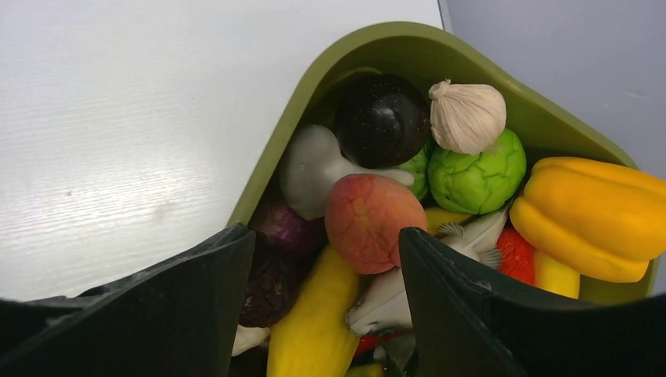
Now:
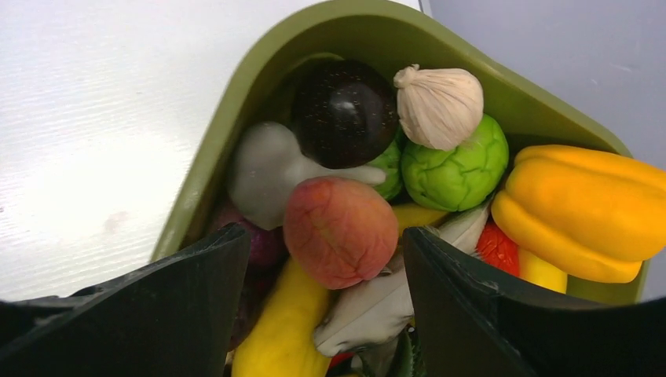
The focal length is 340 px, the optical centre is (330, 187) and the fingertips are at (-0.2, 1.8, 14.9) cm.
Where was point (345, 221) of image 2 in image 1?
[383, 209]
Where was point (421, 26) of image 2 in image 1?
[454, 47]
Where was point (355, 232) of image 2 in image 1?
[392, 219]
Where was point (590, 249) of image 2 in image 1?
[601, 249]
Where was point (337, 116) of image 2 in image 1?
[378, 120]
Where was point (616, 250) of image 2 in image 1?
[624, 250]
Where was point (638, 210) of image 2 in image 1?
[643, 213]
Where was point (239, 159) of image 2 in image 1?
[291, 154]
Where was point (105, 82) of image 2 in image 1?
[166, 87]
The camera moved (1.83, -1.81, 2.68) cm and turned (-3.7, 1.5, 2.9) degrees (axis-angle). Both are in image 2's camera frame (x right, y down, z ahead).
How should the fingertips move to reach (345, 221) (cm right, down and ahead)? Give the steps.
Match in image 1: (383, 209)
Lens distortion: small
Without the rotation = (383, 209) rotated by (3.7, -1.5, -2.9) degrees = (374, 185)
Disparity in y = 185 − 221 = -36 px
Pixels from centre = 185 − 187 = -2 px
Depth = (focal length × move down − pixels from centre × move ahead) / disparity = (340 × (-1.81) − (-2) × 2.68) / (-36) = (-615.4 − (-5.36)) / (-36) = -610.04 / (-36) = 16.9 cm
Right of the camera = (x − centre x) × depth / focal length = (345 − 330) × 16.9 / 340 = 0.7 cm
Down from the camera = (y − centre y) × depth / focal length = (221 − 187) × 16.9 / 340 = 1.7 cm
Offset = (right, down, depth) − fingertips = (0.7, 1.7, 16.9) − (-0.2, 1.8, 14.9) = (0.9, -0.1, 2.0) cm
Between the fingers? maybe
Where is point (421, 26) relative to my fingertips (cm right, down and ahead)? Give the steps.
Match in image 1: (454, 47)
Lens distortion: small
Without the rotation = (454, 47) rotated by (3.7, -1.5, -2.9) degrees = (440, 16)
Disparity in x = 440 − 421 = 19 px
Pixels from centre = 440 − 330 = 110 px
Depth = (focal length × move right − pixels from centre × move ahead) / disparity = (340 × 1.83 − 110 × 2.68) / 19 = (622.2 − 294.8) / 19 = 327.4 / 19 = 17.2 cm
Right of the camera = (x − centre x) × depth / focal length = (421 − 330) × 17.2 / 340 = 4.6 cm
Down from the camera = (y − centre y) × depth / focal length = (26 − 187) × 17.2 / 340 = -8.1 cm
Offset = (right, down, depth) − fingertips = (4.6, -8.1, 17.2) − (-0.2, 1.8, 14.9) = (4.8, -9.9, 2.3) cm
Between the fingers? no
